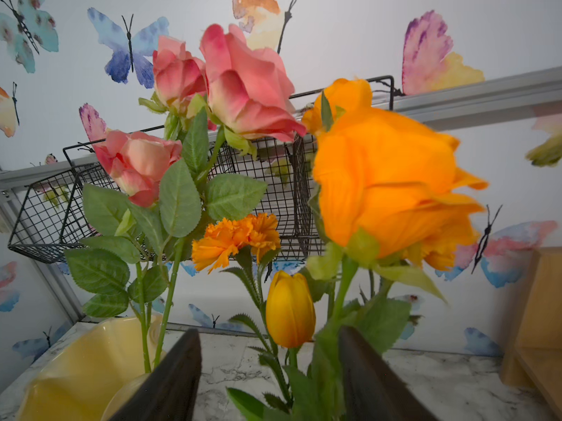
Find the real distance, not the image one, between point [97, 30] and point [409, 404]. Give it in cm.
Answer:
54.4
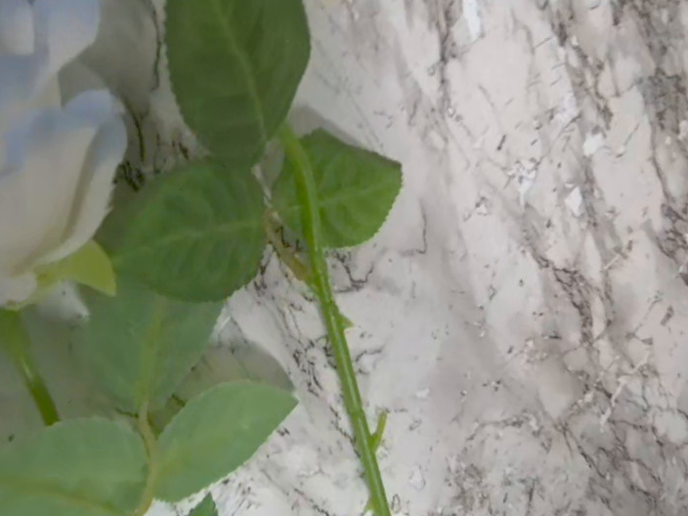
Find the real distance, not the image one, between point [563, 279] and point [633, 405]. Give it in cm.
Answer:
8.3
